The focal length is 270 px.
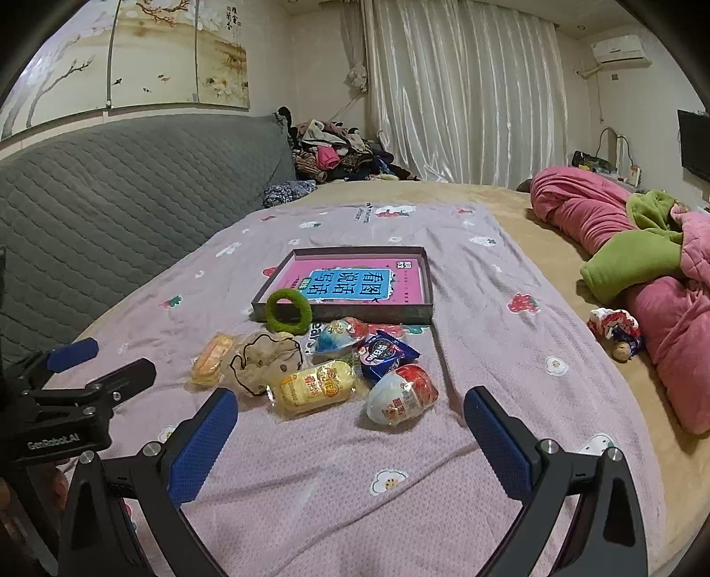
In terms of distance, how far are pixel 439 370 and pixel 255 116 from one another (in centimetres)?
192.2

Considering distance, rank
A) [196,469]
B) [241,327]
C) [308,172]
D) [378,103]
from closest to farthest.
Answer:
[196,469], [241,327], [308,172], [378,103]

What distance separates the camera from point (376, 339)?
13.55 inches

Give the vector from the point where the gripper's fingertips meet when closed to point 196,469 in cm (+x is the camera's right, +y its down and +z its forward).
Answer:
(-5.2, 1.6, -6.2)

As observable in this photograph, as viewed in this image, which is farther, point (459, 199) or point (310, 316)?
point (459, 199)

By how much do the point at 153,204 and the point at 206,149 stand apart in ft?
1.35

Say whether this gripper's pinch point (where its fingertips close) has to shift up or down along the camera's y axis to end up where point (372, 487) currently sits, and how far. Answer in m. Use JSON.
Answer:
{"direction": "down", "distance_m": 0.120}

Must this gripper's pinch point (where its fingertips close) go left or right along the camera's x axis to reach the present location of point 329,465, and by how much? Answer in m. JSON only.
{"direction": "left", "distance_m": 0.022}

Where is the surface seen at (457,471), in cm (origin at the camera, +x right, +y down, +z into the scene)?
(9.6, 14.7, 20.5)

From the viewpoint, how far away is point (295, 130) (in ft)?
6.16

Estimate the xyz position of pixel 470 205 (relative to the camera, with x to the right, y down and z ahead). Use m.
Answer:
(0.473, -0.419, 0.965)

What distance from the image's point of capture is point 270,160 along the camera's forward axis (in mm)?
1403

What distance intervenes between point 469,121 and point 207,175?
7.883 feet

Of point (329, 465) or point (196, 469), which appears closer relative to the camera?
point (196, 469)

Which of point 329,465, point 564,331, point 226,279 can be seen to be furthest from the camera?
point 226,279

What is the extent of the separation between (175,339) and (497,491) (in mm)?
510

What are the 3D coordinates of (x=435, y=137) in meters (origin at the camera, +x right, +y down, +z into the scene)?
(0.778, -1.627, 2.116)

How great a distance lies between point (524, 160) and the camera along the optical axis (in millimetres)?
2104

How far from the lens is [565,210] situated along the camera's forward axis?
649 mm

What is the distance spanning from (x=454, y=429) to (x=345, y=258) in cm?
45.5

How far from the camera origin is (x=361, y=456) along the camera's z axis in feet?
0.75

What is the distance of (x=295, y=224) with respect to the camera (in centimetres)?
85.6

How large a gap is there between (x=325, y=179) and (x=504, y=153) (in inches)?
73.97

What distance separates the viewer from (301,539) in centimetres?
16.1

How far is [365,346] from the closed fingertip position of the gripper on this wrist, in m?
0.21

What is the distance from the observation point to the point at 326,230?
0.78 m

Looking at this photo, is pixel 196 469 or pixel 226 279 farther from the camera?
pixel 226 279
